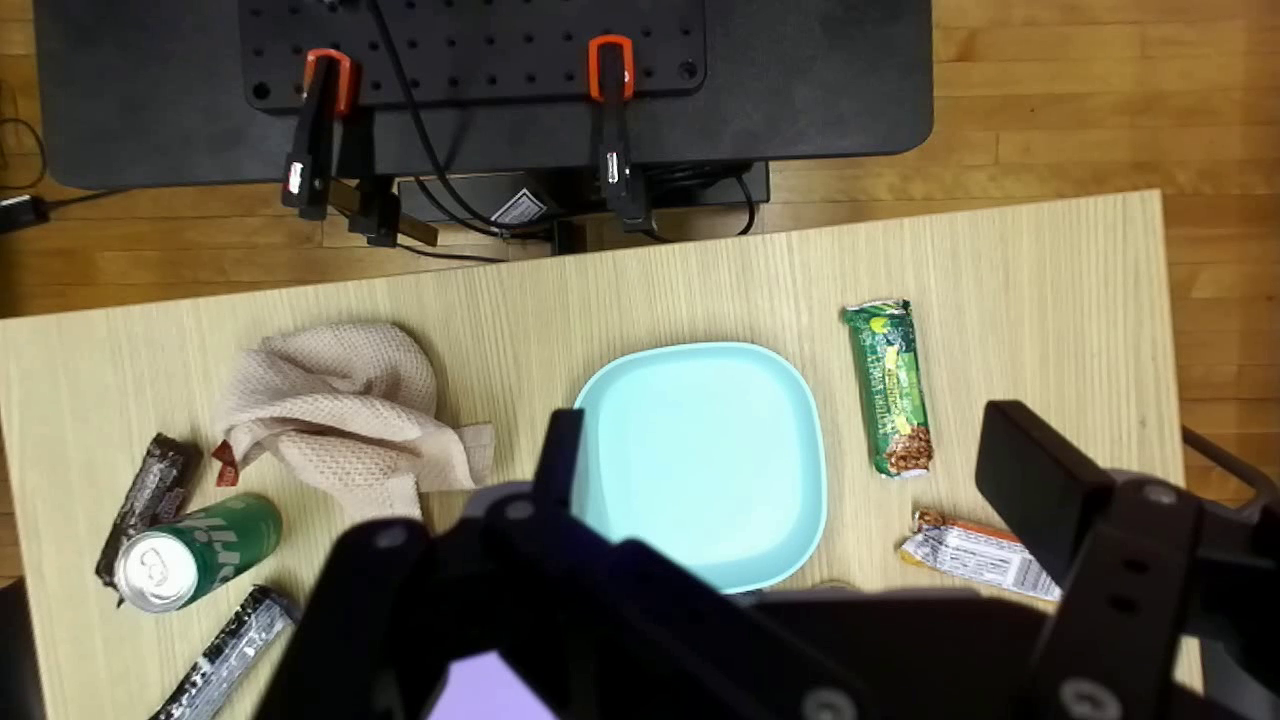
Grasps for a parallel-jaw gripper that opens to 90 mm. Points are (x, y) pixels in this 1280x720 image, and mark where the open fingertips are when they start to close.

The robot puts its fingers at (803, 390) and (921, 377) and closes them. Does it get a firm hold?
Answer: No

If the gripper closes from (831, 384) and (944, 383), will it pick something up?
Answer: Yes

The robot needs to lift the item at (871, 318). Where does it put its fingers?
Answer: [[846, 393], [928, 380]]

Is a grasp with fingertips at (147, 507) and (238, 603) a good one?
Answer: Yes

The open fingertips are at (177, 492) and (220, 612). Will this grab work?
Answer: Yes

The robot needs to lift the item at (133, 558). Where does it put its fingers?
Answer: [[160, 508], [213, 607]]

